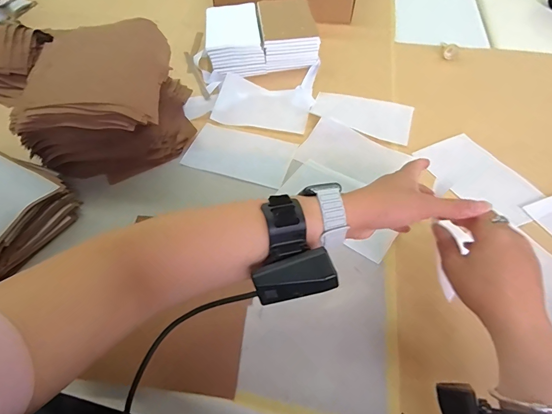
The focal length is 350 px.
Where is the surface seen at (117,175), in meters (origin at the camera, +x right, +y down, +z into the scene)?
(-0.268, -0.053, 0.569)

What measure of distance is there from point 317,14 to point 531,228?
662mm

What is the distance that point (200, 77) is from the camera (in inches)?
28.85

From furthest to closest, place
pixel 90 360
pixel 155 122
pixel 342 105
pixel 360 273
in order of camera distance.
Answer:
pixel 342 105 → pixel 155 122 → pixel 360 273 → pixel 90 360

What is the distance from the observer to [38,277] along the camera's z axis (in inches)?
9.90

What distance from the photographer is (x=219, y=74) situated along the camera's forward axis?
722mm

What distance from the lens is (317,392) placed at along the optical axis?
0.39 m

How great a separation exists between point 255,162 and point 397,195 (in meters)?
0.30

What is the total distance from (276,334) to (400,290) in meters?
0.17

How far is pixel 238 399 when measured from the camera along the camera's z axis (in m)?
0.38

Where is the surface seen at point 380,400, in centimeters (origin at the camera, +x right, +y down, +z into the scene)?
(10.6, 20.0, 38.5)

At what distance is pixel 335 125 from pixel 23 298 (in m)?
0.52

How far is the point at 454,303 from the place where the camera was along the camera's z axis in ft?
1.49

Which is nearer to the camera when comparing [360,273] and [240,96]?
[360,273]

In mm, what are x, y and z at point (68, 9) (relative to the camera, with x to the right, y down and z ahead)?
(-673, -640, 1055)

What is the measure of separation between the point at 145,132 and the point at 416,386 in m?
0.51

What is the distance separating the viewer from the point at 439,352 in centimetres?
41.5

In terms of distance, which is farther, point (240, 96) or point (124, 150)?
point (240, 96)

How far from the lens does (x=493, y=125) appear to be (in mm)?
647

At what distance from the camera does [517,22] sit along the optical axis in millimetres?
861

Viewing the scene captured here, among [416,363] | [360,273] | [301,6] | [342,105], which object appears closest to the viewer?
[416,363]

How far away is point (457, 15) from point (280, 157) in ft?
2.10

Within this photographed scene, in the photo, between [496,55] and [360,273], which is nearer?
[360,273]
